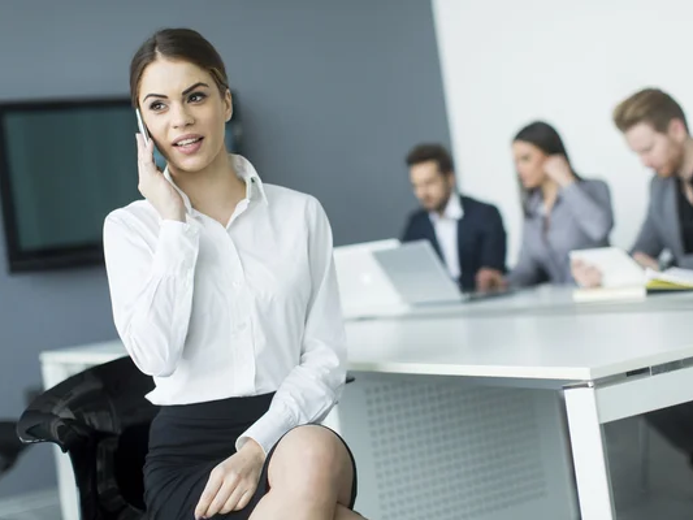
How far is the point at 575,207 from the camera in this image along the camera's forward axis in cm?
534

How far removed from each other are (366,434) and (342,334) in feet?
1.71

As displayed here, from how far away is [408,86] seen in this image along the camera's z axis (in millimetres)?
6327

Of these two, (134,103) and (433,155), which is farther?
(433,155)

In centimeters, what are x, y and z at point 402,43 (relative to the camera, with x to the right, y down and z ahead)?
(34, -131, 634)

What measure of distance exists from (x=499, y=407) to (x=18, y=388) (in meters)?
2.79

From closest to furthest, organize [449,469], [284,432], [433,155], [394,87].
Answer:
1. [284,432]
2. [449,469]
3. [433,155]
4. [394,87]

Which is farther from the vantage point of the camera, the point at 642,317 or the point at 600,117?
the point at 600,117

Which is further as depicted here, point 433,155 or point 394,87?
point 394,87

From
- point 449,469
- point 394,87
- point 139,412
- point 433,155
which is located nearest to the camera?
point 139,412

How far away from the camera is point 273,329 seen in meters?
1.99

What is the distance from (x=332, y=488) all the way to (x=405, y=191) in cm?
467

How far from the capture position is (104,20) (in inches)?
208

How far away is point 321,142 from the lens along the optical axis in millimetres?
5971

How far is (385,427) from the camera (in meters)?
2.60

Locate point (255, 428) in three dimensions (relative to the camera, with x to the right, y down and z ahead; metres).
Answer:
(-0.16, 0.30, 1.86)

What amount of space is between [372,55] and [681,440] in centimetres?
389

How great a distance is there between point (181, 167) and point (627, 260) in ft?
5.70

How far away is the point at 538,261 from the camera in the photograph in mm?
5576

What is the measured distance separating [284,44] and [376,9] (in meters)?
0.71

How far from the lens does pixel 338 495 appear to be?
1733 mm

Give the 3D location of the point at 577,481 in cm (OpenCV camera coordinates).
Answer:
(39, 37, 176)

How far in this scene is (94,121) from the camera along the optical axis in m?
5.05
